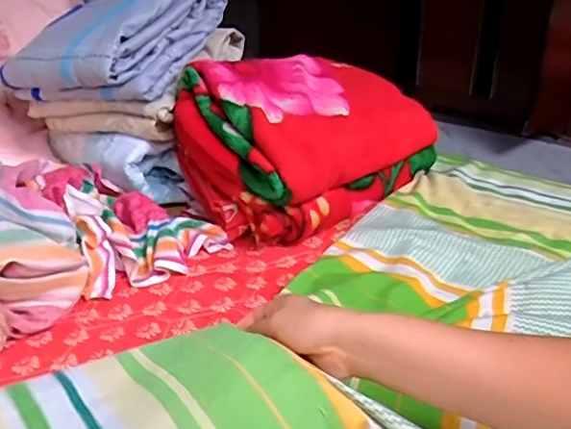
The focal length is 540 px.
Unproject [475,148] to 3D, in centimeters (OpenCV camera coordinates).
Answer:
(77.7, -26.9, 221.3)

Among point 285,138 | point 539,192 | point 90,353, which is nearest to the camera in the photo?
point 90,353

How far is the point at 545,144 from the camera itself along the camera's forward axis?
212.1 centimetres

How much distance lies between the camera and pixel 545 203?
0.879m

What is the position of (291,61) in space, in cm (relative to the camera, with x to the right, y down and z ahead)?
(1.1, -27.6, 97.5)

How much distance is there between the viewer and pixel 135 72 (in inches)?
35.08

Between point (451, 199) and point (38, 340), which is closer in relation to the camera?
point (38, 340)

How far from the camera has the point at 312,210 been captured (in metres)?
0.832

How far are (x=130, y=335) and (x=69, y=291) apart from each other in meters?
0.109

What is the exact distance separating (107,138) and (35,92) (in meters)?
0.157

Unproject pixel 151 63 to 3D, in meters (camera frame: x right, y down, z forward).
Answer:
(-0.227, -0.255, 0.915)

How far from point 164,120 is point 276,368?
1.960 feet

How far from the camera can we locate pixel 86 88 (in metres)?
0.898

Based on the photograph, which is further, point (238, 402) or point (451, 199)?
point (451, 199)

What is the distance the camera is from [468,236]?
802mm

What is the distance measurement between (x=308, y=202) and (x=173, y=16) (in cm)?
39.5

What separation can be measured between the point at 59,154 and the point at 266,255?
541mm

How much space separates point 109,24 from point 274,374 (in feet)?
2.171

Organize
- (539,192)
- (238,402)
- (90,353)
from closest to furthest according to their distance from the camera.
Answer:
1. (238,402)
2. (90,353)
3. (539,192)

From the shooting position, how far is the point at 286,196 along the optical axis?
30.51 inches

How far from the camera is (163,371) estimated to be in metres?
0.404

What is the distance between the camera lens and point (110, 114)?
95.3cm

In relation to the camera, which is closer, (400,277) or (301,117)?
(400,277)
